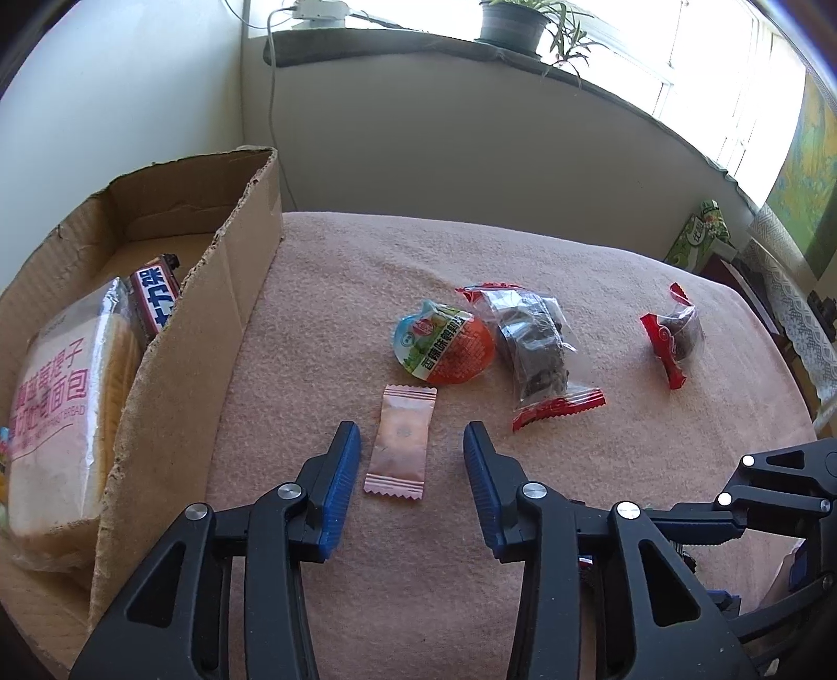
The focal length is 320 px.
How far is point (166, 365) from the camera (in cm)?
6.8
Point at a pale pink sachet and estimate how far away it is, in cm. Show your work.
Pixel: (402, 442)
Endpoints: (375, 437), (426, 444)
Apparent span = sqrt((426 - 375)^2 + (444 - 437)^2) = 51 px
Actual span ≈ 2.0 cm
Depth = focal length * actual span / apparent span = 320 * 2.0 / 51 = 12.5 cm
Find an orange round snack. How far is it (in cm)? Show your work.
Pixel: (444, 348)
Endpoints: (398, 323), (486, 367)
Apparent span = sqrt((486 - 398)^2 + (367 - 323)^2) = 98 px
Actual span ≈ 4.5 cm
Depth = focal length * actual span / apparent span = 320 * 4.5 / 98 = 14.7 cm
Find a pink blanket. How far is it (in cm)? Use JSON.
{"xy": [366, 293], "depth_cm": 17.3}
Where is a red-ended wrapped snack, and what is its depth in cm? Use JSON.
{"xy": [674, 335], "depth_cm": 15.6}
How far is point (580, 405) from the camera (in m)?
0.137
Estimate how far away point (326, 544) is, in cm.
6.5
